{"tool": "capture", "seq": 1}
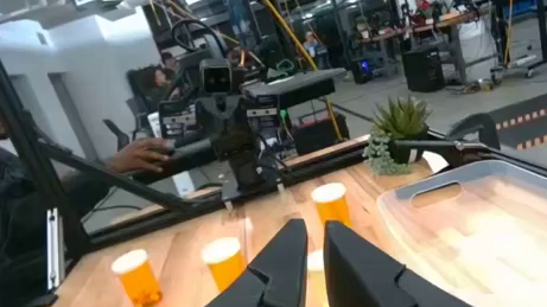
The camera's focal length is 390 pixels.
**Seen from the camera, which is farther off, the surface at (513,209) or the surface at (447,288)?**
The surface at (513,209)

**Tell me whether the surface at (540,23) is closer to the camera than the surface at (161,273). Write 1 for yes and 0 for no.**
0

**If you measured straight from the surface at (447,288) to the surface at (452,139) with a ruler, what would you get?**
Approximately 31 centimetres

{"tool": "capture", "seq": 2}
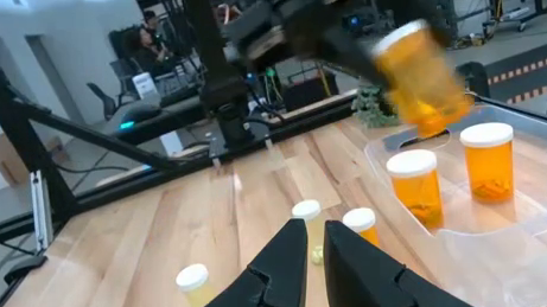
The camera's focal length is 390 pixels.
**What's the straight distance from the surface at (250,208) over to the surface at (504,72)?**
Approximately 332 centimetres

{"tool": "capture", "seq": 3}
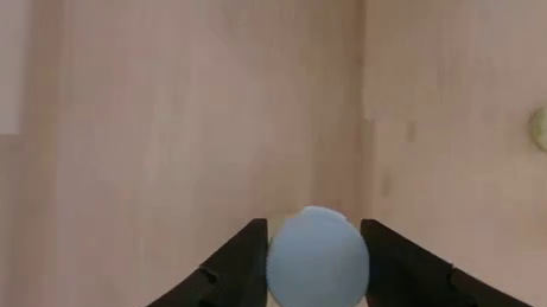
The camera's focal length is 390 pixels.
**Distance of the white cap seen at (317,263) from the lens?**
Approximately 9 centimetres

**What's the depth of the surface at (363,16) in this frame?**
Approximately 17 centimetres

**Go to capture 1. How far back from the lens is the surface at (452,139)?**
Approximately 60 centimetres

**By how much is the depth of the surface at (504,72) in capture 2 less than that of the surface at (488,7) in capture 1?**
113 centimetres

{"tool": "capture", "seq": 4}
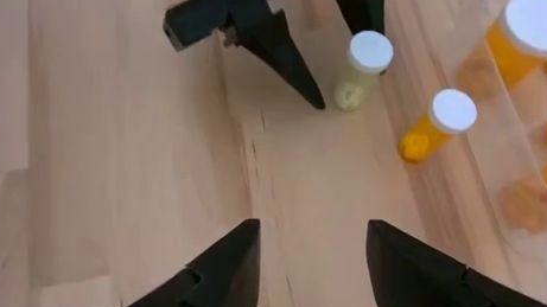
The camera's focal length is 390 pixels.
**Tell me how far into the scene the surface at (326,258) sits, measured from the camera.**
Approximately 25 centimetres

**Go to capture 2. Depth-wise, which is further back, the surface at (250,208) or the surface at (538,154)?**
The surface at (250,208)

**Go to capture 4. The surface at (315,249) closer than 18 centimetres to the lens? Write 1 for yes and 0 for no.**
0

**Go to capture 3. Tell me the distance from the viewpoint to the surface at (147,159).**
Approximately 16 centimetres

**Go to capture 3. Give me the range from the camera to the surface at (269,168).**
Approximately 16 centimetres

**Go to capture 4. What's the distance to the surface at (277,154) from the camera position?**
Approximately 27 centimetres

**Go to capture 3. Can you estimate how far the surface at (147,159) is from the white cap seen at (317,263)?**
Approximately 9 centimetres

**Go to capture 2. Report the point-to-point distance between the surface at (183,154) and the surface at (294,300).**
Approximately 78 centimetres

